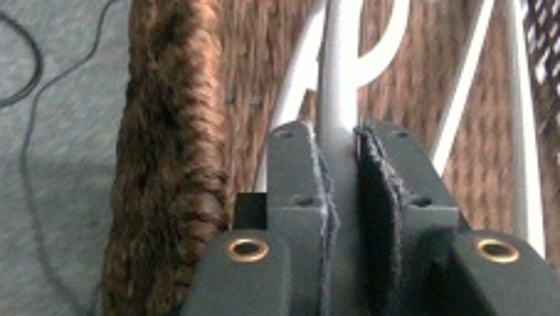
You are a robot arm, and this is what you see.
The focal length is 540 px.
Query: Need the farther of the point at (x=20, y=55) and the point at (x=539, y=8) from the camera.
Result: point at (x=20, y=55)
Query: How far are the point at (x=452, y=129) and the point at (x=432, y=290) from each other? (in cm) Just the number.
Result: 20.5
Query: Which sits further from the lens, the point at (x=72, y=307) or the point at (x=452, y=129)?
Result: point at (x=72, y=307)
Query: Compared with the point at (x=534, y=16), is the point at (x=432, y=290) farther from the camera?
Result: no
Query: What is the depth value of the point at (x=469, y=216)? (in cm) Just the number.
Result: 28.3
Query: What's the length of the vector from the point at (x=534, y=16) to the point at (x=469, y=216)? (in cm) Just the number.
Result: 15.7
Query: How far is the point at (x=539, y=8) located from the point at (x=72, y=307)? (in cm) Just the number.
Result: 72.1
